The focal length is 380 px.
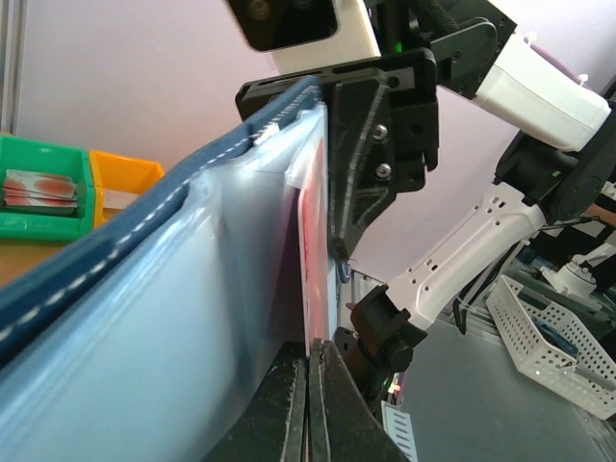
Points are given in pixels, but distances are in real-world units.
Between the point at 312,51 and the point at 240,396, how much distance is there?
0.152 meters

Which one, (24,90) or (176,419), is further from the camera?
(24,90)

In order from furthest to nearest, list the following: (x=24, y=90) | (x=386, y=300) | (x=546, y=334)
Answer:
(x=546, y=334)
(x=24, y=90)
(x=386, y=300)

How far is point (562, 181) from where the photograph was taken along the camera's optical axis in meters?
0.382

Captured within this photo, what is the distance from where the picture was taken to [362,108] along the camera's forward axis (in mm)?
158

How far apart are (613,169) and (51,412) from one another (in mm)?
517

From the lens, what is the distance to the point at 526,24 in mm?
595

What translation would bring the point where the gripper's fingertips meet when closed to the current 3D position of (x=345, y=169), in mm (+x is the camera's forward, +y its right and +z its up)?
(50, 15, 56)

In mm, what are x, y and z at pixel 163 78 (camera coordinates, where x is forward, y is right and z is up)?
(683, -259, 273)

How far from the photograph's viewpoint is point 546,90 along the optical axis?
0.314m

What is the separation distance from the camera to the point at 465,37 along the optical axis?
0.238m

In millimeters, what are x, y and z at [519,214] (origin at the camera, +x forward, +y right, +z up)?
(407, 233, 15)

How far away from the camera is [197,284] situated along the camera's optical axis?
72 millimetres

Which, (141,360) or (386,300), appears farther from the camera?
(386,300)

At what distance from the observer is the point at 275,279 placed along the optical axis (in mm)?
94

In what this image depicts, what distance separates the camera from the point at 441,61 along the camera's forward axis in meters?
0.246

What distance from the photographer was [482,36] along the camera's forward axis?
0.791 feet

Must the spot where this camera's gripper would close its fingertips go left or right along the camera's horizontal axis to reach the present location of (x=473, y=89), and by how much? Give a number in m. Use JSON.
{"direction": "right", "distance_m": 0.125}

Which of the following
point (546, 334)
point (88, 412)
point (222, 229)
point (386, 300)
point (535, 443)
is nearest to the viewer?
point (88, 412)

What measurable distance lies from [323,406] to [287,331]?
0.037m

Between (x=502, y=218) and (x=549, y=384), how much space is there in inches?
19.61

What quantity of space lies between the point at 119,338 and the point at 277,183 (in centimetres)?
4.7

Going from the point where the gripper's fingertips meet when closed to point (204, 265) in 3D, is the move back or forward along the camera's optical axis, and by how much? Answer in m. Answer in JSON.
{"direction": "back", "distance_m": 0.021}

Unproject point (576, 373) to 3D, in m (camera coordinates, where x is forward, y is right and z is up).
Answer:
(0.692, 0.503, -0.270)

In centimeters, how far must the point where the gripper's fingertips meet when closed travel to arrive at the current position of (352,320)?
41.7

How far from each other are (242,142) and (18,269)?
515mm
